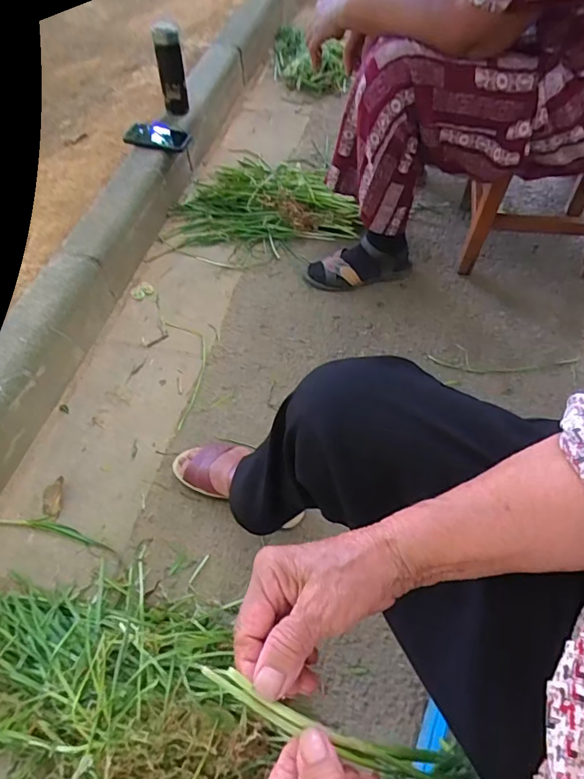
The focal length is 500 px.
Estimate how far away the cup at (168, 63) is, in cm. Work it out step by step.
Opposite edges: (162, 21), (180, 116)
Actual span: about 24.1 cm
Span in pixels = sqrt((180 - 162)^2 + (116 - 21)^2) = 97 px
Distance = focal length * actual span / span in pixels = 500 * 24.1 / 97 = 124.2 cm
